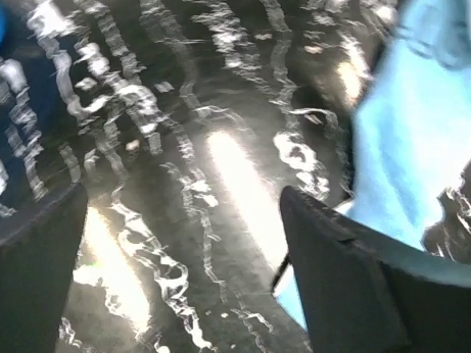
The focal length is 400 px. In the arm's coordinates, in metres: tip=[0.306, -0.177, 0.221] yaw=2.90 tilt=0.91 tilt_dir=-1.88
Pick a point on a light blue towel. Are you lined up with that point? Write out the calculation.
Light blue towel: pixel (437, 95)
Spot straight below the gripper: (164, 177)
Gap right in the image ≈ 0.256 m
Gap up in the image ≈ 0.080 m
Image right, in the arm's axes = (cos(yaw), sin(yaw)) = (cos(2.90), sin(2.90)) = (-0.971, 0.239)
Image up, in the arm's axes = (-sin(yaw), cos(yaw)) = (-0.239, -0.971)
Move = gap right × image right + gap up × image up = 0.256 × (-0.971, 0.239) + 0.080 × (-0.239, -0.971) = (-0.268, -0.016) m
Goal = tip + move = (0.306, -0.177) + (-0.268, -0.016) = (0.038, -0.193) m
Length of the move = √((-0.268)² + (-0.016)²) = 0.268 m
Lined up (within 0.02 m)? 0.268 ≥ 0.02, so no
